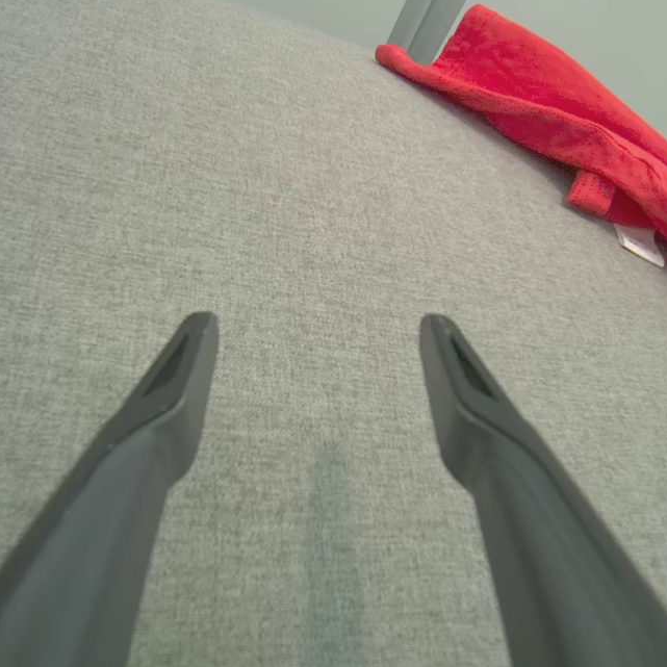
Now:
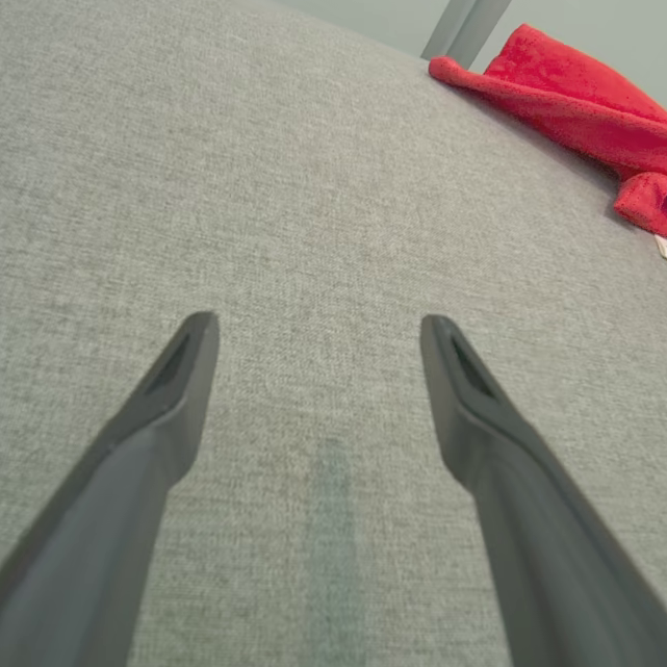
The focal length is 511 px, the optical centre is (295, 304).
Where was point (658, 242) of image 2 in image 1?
[617, 232]
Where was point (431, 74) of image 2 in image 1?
[384, 68]
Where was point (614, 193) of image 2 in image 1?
[568, 184]
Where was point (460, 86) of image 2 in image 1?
[413, 81]
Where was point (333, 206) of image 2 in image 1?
[274, 211]
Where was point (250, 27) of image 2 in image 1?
[191, 26]
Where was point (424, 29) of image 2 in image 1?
[384, 22]
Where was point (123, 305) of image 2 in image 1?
[38, 331]
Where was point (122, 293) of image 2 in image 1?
[37, 319]
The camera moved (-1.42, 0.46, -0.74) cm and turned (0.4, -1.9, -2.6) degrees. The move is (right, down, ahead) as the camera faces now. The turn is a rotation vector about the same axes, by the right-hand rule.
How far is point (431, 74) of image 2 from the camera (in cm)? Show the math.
Match in image 1: (384, 68)
Lens distortion: small
Without the rotation = (384, 68) rotated by (-0.4, 1.9, 2.6) degrees = (412, 75)
Parallax in x = 412 - 431 = -19 px
Pixels from centre = 412 - 295 = 117 px
Depth = (focal length · move right - pixels from centre · move ahead) / parallax = (511 · (-1.42) - 117 · (-0.74)) / (-19) = (-725.62 - (-86.58)) / (-19) = -639.04 / (-19) = 33.6 cm
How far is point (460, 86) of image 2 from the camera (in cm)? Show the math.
Match in image 1: (413, 81)
Lens distortion: small
Without the rotation = (413, 81) rotated by (-0.4, 1.9, 2.6) degrees = (441, 89)
Parallax in x = 441 - 460 = -19 px
Pixels from centre = 441 - 295 = 146 px
Depth = (focal length · move right - pixels from centre · move ahead) / parallax = (511 · (-1.42) - 146 · (-0.74)) / (-19) = (-725.62 - (-108.04)) / (-19) = -617.58 / (-19) = 32.5 cm
